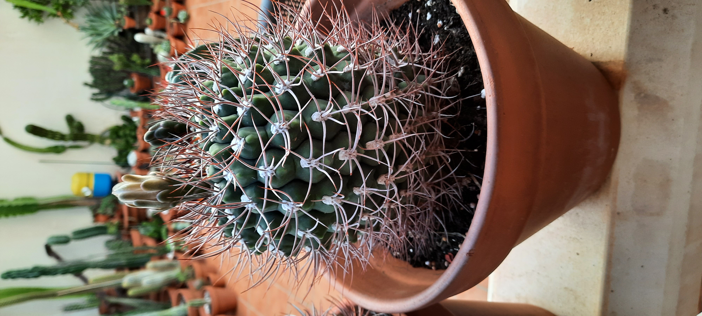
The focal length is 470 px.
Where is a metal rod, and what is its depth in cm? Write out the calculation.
Position in the image: (73, 161)
Edge pixels: (39, 161), (114, 163)
Size in pixels = √((114 − 39)² + (163 − 161)²) = 75 px
Actual size ≈ 22.0 cm
Depth = focal length × actual size / size in pixels = 470 × 22.0 / 75 = 137.9 cm
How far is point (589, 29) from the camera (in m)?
0.305
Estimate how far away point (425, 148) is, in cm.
28.8
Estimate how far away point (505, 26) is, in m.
0.244
